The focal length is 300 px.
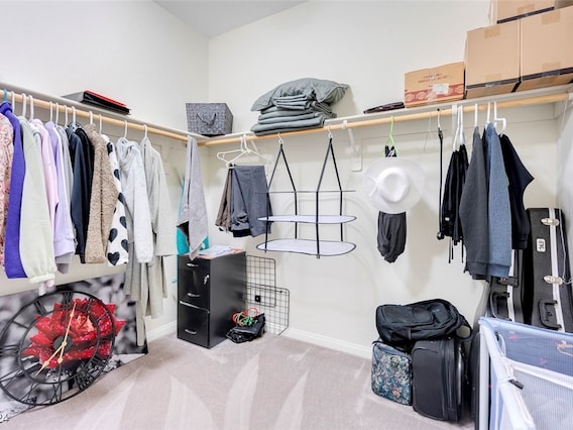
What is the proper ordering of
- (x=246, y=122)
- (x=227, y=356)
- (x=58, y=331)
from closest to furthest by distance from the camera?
(x=58, y=331) → (x=227, y=356) → (x=246, y=122)

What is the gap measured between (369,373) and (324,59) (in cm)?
242

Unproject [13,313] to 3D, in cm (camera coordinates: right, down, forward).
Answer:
(-158, 57, 166)

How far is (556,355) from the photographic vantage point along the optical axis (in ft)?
3.37

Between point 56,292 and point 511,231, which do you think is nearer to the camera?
point 511,231

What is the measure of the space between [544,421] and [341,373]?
4.53ft

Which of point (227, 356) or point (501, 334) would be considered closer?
point (501, 334)

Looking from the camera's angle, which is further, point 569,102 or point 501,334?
point 569,102

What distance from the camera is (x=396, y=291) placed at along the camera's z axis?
221cm

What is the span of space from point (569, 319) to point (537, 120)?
111 cm

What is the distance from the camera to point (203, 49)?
302 centimetres

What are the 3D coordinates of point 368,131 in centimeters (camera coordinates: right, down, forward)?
(61, -63, 227)

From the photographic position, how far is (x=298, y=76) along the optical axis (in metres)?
2.57

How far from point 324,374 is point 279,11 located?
2.97 metres

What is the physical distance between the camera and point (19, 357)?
5.35 feet

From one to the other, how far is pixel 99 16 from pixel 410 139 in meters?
2.41

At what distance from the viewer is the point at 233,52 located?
2926 millimetres

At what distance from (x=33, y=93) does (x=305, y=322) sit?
2.44m

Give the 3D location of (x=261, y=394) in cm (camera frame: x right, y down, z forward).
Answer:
(-16, 111, 185)

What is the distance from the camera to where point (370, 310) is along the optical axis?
230cm

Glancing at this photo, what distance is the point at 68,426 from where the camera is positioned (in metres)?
1.53

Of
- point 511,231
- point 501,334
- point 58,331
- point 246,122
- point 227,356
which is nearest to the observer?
point 501,334

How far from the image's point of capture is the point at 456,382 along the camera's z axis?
5.39 ft
